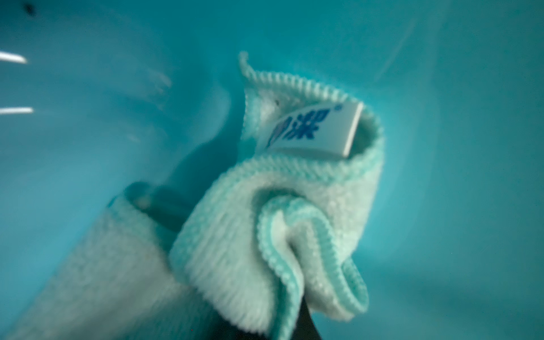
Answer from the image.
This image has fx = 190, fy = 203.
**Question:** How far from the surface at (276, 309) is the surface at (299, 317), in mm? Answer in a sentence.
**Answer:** The actual distance between the surface at (299, 317) and the surface at (276, 309) is close to 8 mm.

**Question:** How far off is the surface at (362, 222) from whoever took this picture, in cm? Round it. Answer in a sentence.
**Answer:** The distance from the camera to the surface at (362, 222) is 7 cm.

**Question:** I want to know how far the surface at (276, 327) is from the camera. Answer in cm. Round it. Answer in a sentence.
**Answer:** The surface at (276, 327) lies at roughly 6 cm from the camera.

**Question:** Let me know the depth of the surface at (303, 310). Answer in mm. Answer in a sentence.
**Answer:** The camera is separated from the surface at (303, 310) by 67 mm.

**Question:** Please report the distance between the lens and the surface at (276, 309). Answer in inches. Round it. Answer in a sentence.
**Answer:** The range from the camera to the surface at (276, 309) is 3 in.

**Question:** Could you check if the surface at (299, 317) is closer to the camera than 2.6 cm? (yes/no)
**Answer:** No.

